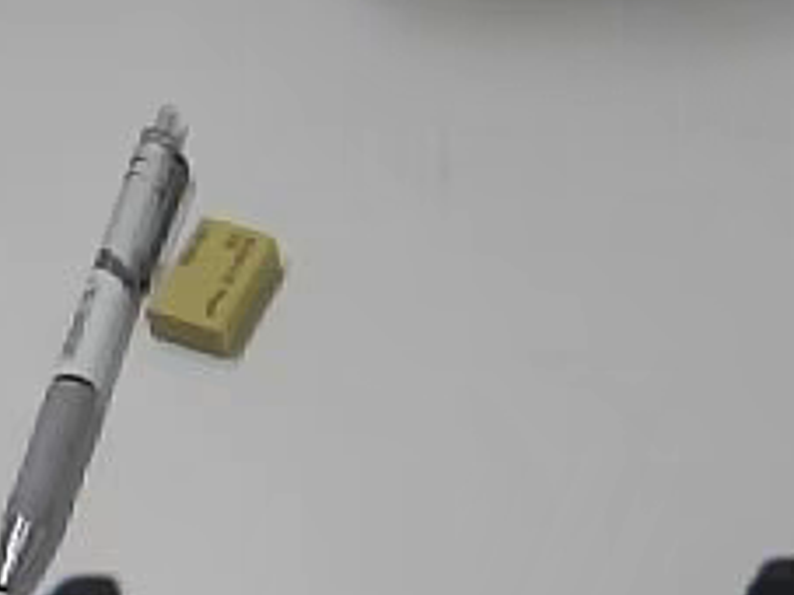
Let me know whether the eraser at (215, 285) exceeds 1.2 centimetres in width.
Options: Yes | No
Yes

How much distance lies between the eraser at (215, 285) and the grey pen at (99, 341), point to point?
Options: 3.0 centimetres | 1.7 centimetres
3.0 centimetres

